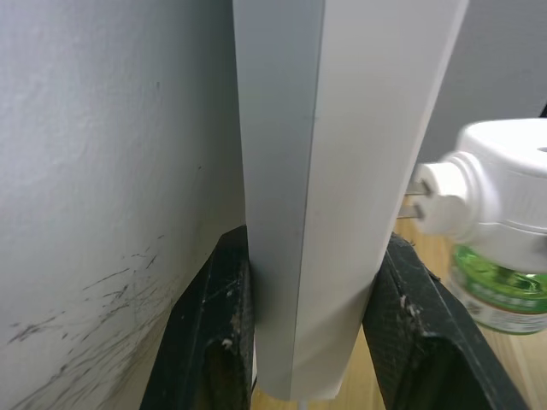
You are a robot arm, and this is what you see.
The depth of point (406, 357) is 0.061 metres.
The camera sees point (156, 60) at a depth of 0.070 metres.
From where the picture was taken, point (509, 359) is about 0.307 metres away.
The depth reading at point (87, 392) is 0.081 metres.
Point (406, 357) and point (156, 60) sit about 0.076 metres from each other.
